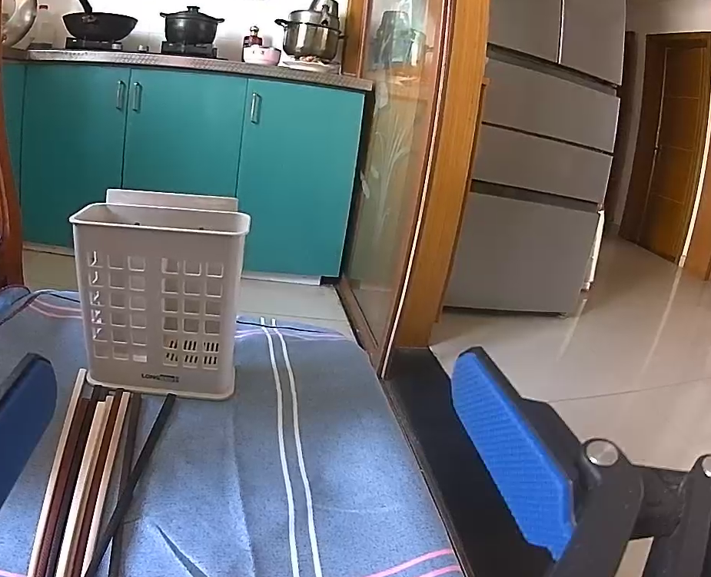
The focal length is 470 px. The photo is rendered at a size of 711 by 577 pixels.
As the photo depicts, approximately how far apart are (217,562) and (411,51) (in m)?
1.30

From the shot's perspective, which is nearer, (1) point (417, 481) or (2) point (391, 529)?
(2) point (391, 529)

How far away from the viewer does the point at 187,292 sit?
35.6cm

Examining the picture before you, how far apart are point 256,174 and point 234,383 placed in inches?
52.78

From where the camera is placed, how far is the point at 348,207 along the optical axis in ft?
5.75

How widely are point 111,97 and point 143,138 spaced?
193mm

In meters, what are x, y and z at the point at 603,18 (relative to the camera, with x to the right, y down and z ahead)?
(1.083, -1.015, 1.512)

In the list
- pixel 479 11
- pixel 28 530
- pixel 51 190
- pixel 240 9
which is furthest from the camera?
pixel 240 9

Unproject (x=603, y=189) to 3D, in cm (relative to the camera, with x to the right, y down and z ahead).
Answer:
(107.9, -37.1, 179.3)

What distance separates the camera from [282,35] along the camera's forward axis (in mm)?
1882

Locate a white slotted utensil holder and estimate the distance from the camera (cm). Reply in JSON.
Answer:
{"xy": [161, 300], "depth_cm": 35.3}

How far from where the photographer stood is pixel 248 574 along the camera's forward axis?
238 millimetres

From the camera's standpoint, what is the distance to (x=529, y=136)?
1.64 metres

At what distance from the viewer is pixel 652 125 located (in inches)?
142.53

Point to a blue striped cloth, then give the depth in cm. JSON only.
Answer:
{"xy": [264, 491], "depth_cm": 30.7}

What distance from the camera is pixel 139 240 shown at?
33.0 centimetres

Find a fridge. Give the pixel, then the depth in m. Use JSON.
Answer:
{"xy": [549, 107], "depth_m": 1.605}

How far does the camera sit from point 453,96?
123.7 cm

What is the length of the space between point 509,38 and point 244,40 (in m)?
1.14
